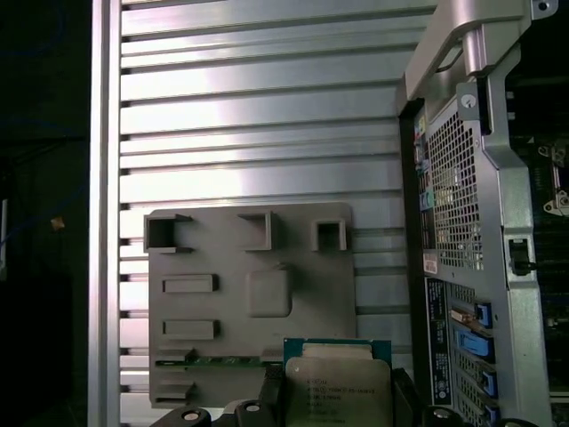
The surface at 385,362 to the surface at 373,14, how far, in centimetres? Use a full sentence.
Taking depth into account, the surface at 385,362 and the surface at 373,14 are 36.8 cm apart.
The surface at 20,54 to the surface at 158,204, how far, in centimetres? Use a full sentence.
Taking depth into account, the surface at 20,54 and the surface at 158,204 are 152.7 cm apart.
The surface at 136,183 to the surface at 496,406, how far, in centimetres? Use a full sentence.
Taking depth into account, the surface at 136,183 and the surface at 496,406 are 38.3 cm apart.
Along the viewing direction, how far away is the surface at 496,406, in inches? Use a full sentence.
In camera coordinates, the surface at 496,406 has a depth of 8.0 in.
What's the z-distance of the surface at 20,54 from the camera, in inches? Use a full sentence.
The surface at 20,54 is at a depth of 55.8 in.
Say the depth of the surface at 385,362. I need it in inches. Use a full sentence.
The camera is separated from the surface at 385,362 by 6.0 in.
